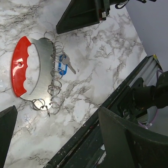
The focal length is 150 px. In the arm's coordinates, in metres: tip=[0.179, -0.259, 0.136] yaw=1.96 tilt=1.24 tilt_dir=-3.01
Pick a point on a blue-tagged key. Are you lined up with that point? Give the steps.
Blue-tagged key: at (64, 64)
Going straight down, the gripper lands at: (15, 120)
Gap right in the image ≈ 0.095 m
Gap up in the image ≈ 0.126 m
Image right, in the arm's axes = (cos(yaw), sin(yaw)) = (cos(1.96), sin(1.96)) = (-0.379, 0.925)
Image up, in the arm's axes = (-sin(yaw), cos(yaw)) = (-0.925, -0.379)
Move = gap right × image right + gap up × image up = 0.095 × (-0.379, 0.925) + 0.126 × (-0.925, -0.379) = (-0.153, 0.040) m
Goal = tip + move = (0.179, -0.259) + (-0.153, 0.040) = (0.026, -0.219) m
Distance to move = √((-0.153)² + 0.040²) = 0.158 m
Lined up (within 0.02 m)? 0.158 ≥ 0.02, so no
